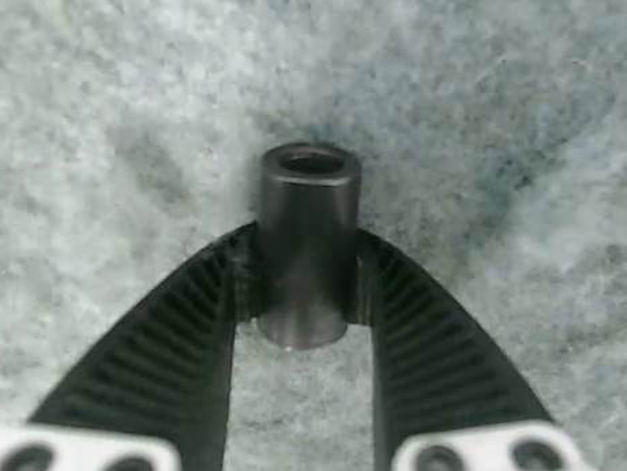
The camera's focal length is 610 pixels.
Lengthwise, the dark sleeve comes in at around 1.5 in.
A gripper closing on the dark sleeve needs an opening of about 0.7 in.
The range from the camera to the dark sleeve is 4.1 in.
